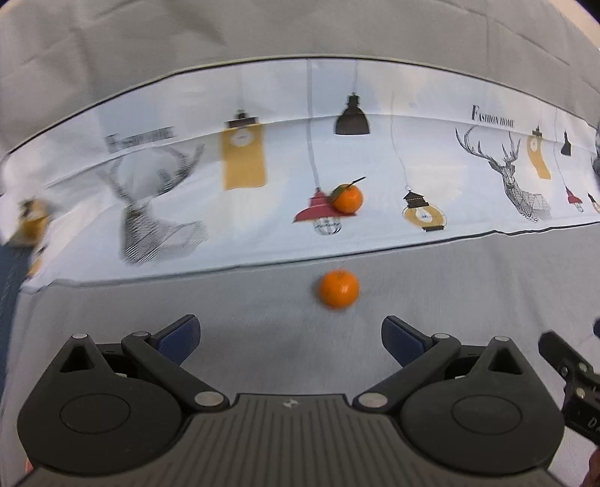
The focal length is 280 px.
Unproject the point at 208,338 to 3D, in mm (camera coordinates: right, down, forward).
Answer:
(-86, 88, 263)

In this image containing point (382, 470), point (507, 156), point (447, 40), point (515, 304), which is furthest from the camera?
point (507, 156)

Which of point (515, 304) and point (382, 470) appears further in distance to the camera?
point (515, 304)

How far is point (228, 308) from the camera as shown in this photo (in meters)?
0.282

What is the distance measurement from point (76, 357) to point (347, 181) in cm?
37.2

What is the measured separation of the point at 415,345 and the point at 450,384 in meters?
0.043

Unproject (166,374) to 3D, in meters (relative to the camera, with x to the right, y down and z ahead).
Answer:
(-0.036, 0.036, 0.068)

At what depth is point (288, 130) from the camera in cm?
37.5

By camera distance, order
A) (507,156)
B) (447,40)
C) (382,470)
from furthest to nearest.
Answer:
1. (507,156)
2. (447,40)
3. (382,470)

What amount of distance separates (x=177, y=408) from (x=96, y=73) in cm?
40.7

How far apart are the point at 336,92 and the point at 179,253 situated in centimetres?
30.6

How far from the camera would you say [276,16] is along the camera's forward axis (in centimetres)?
25.4

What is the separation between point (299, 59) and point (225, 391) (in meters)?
0.393

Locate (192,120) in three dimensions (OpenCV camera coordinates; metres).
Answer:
(-0.130, -0.169, 0.318)

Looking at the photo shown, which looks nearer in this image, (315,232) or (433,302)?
(433,302)

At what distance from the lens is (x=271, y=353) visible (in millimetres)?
253

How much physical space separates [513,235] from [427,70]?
11.36 inches

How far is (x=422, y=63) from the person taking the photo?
1.070 ft

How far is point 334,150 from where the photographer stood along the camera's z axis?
1.296 ft

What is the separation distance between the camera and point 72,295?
0.920ft

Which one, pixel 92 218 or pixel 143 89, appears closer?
pixel 143 89

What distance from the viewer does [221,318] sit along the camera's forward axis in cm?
27.6

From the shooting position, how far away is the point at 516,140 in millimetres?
410
